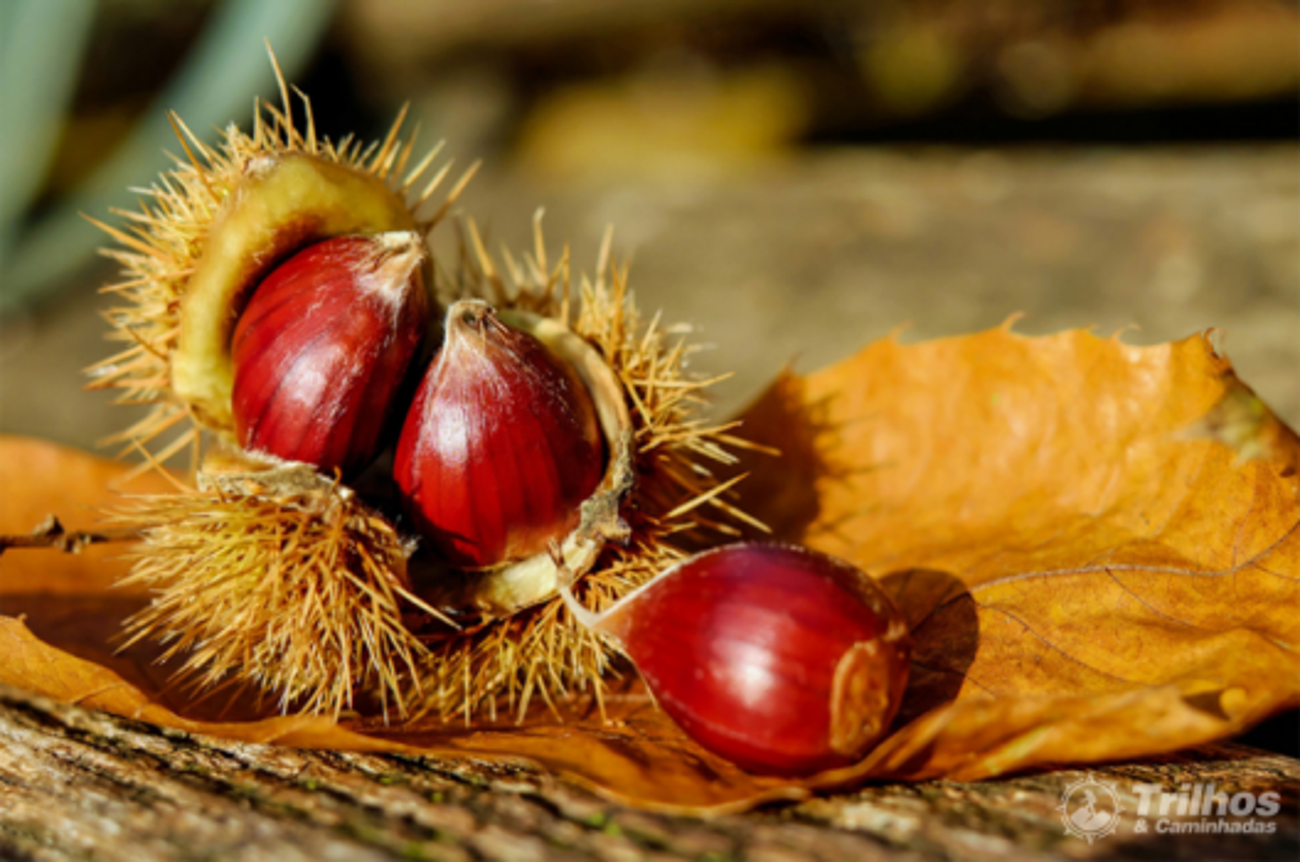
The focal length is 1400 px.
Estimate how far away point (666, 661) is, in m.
0.152
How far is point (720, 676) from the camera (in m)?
0.148
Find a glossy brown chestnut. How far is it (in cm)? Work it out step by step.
Pixel: (766, 656)
Edges: (565, 594), (902, 693)
Size in pixels = √((902 - 565)² + (693 - 594)²) = 351 px
True size ≈ 3.7 cm
Depth = focal length × true size / size in pixels = 1400 × 3.7 / 351 = 14.8 cm
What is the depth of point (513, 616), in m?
0.175
